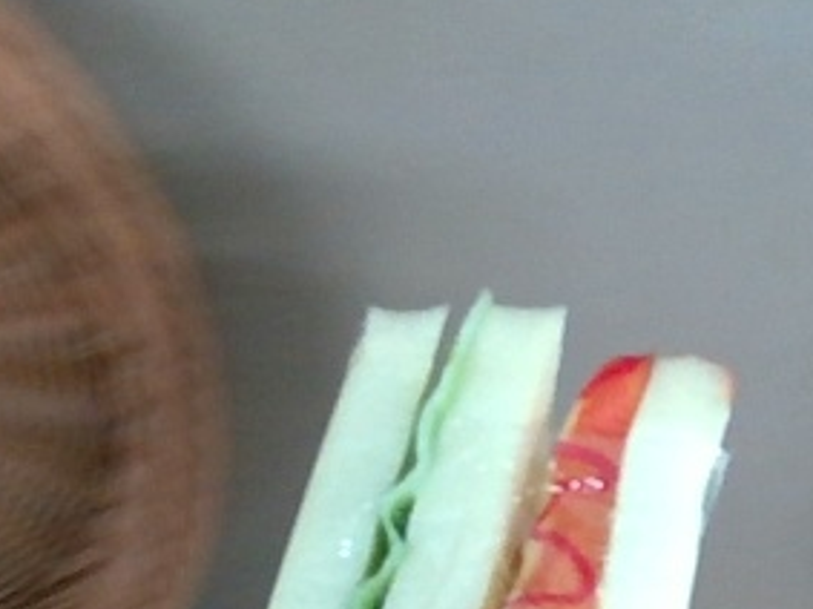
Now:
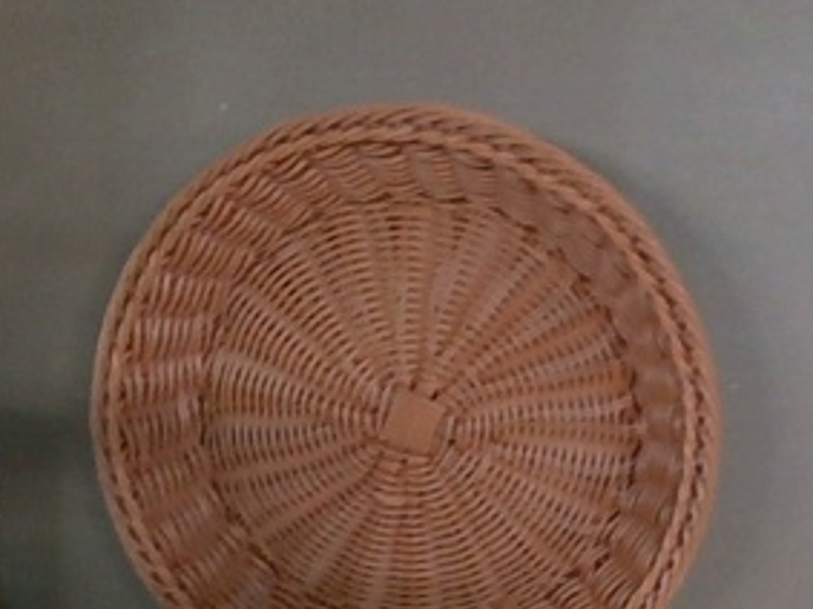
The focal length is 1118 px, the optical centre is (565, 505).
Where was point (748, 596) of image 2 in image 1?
hidden
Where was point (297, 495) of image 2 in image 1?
out of view
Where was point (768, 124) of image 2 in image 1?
out of view
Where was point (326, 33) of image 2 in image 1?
out of view
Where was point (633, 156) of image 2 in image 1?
out of view
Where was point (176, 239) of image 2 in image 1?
out of view
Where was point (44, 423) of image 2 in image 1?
out of view
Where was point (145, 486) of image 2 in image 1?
out of view
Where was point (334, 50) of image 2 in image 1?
out of view
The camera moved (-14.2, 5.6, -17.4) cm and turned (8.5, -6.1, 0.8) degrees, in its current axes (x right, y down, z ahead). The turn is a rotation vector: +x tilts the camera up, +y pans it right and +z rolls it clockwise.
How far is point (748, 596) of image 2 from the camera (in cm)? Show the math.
Match in image 1: hidden, so can't triangulate
Depth ≈ 58.0 cm
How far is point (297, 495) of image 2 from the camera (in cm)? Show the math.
Match in image 1: out of view, so can't triangulate
Depth ≈ 56.8 cm
